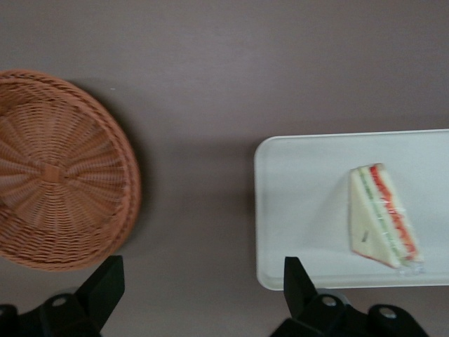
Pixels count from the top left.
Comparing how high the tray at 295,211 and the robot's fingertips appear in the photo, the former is higher.
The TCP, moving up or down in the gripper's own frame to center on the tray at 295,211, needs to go 56 mm down.
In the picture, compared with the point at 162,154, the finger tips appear lower.
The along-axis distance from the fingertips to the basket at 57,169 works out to 260 mm.
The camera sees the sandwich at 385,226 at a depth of 362 mm.
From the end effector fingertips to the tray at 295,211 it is 300 mm.
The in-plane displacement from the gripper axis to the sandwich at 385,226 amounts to 226 mm to the right and 53 mm down.
